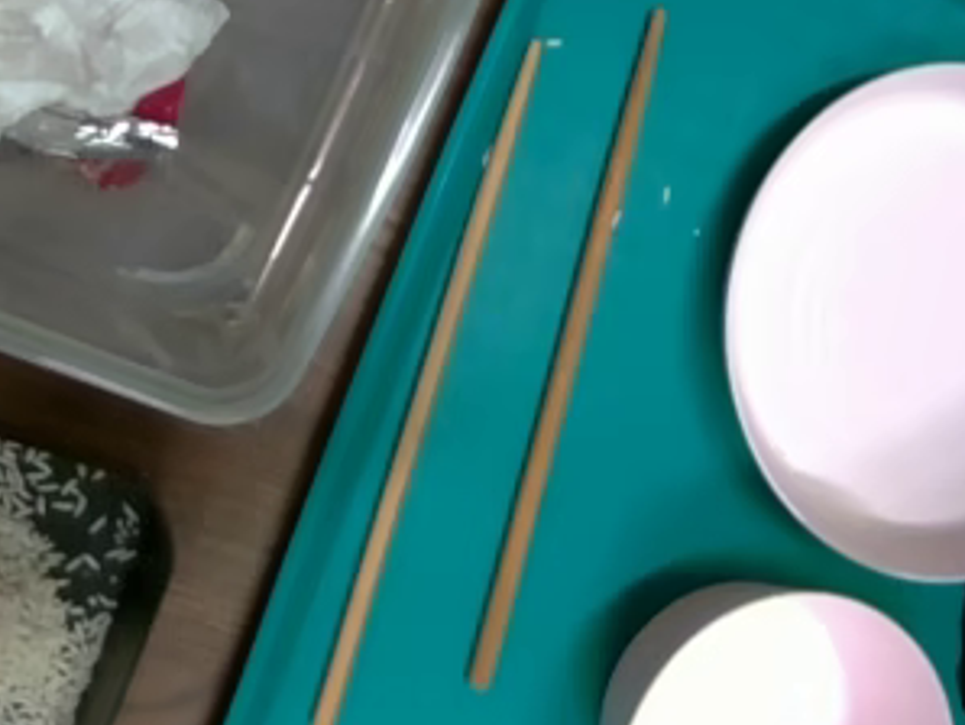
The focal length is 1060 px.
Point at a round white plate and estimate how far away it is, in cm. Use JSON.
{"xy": [950, 322], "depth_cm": 39.5}
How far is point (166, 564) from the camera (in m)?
0.33
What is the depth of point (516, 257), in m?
0.36
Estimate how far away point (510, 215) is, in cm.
35.9
